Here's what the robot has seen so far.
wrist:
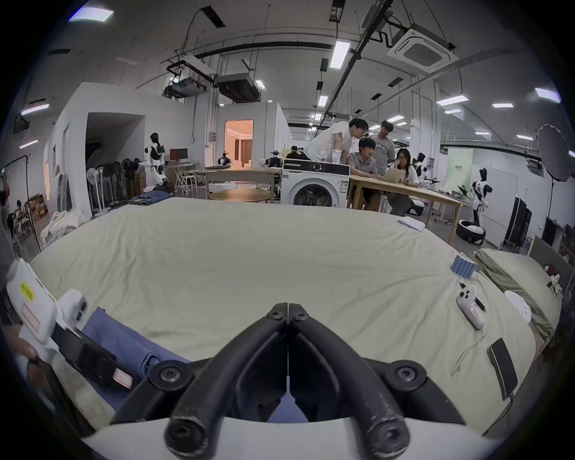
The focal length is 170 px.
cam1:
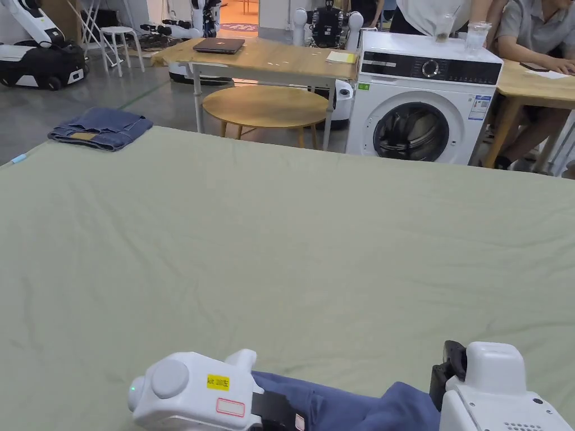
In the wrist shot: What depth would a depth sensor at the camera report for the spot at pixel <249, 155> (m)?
Estimated at 6.19 metres.

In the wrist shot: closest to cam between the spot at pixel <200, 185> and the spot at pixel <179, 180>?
The closer one is the spot at pixel <179, 180>.

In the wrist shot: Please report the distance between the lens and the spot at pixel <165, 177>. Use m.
Somewhere near 3.04 metres.

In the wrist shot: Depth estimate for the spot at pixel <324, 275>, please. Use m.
Its depth is about 0.39 metres.

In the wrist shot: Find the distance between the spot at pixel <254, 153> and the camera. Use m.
Maybe 5.80 metres.

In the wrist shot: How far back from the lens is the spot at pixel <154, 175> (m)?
2.84 metres or so.

